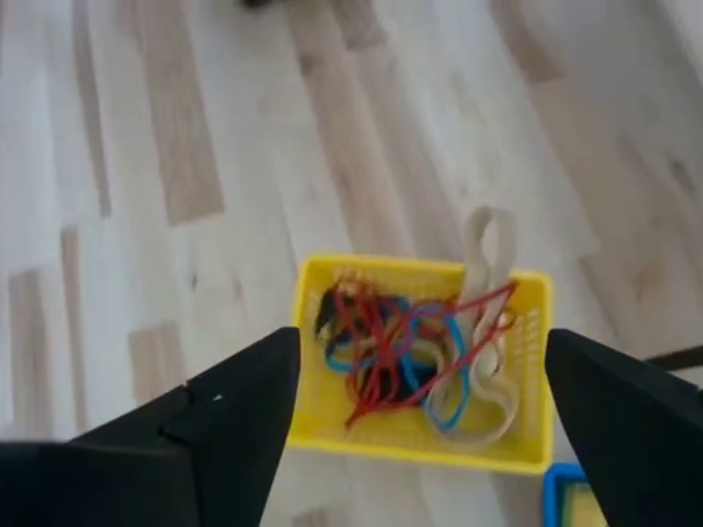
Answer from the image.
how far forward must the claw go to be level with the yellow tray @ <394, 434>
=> Approx. 153 millimeters
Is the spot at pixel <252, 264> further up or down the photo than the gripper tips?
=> Up
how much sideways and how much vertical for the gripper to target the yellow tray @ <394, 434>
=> Left 1 millimeter and down 154 millimeters
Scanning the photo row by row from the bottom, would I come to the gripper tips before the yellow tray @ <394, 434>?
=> No
